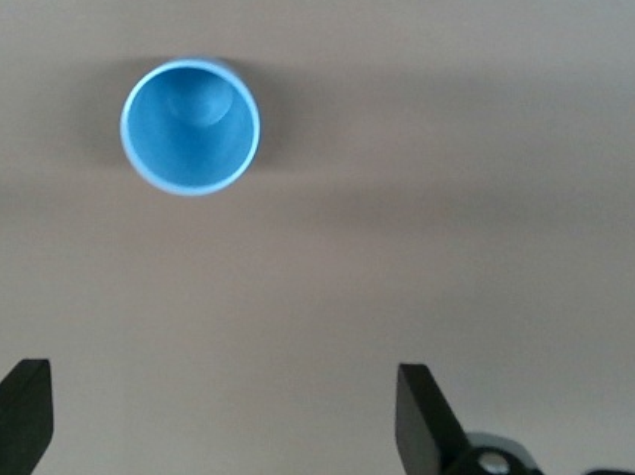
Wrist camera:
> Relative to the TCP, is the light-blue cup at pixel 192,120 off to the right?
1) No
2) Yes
1
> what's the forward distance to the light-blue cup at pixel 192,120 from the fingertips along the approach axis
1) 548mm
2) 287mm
2
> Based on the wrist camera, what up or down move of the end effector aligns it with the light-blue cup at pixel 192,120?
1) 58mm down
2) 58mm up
2
